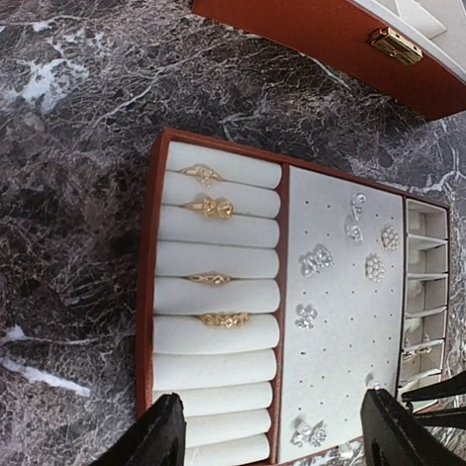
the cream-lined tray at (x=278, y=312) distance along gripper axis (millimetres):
59
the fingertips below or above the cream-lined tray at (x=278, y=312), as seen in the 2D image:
below
